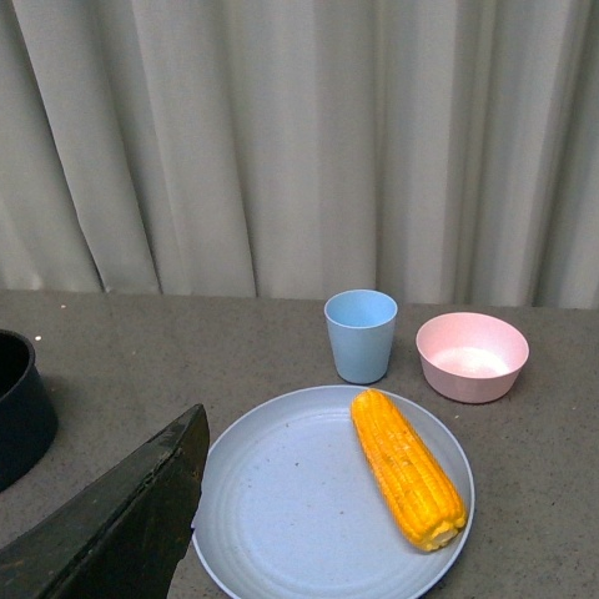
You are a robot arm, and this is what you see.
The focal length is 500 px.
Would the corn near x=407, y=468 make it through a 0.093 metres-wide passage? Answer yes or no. yes
